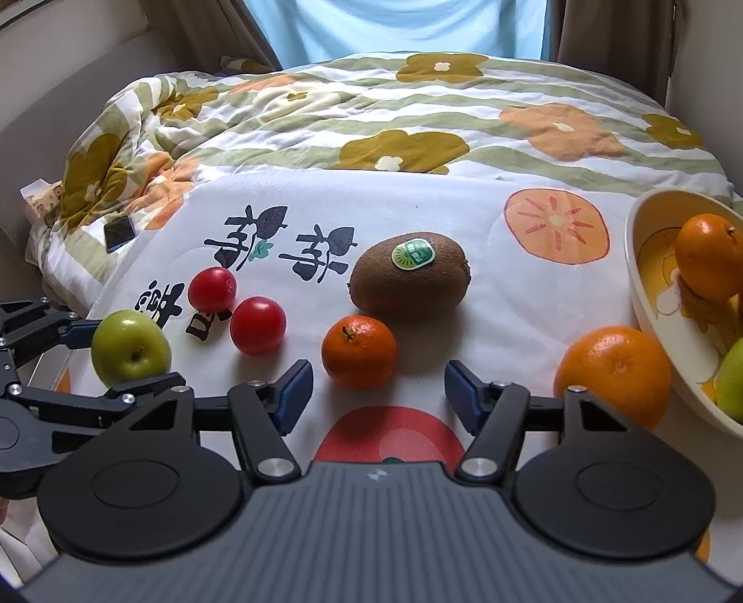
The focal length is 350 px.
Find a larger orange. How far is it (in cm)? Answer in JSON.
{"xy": [612, 371], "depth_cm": 11.3}
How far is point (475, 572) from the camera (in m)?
0.03
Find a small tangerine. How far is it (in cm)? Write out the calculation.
Location: (360, 349)
Edge pixels: (321, 347), (397, 358)
Span in pixels = sqrt((397 - 321)^2 + (358 - 347)^2) = 77 px
Real span ≈ 3.6 cm
Distance from the camera = focal length * real span / span in pixels = 350 * 3.6 / 77 = 16.4 cm
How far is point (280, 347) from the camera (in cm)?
19.2
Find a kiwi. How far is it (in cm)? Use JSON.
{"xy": [409, 274], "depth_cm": 16.9}
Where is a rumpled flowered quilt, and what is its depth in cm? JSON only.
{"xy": [418, 116], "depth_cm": 70.5}
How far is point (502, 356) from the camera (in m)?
0.17
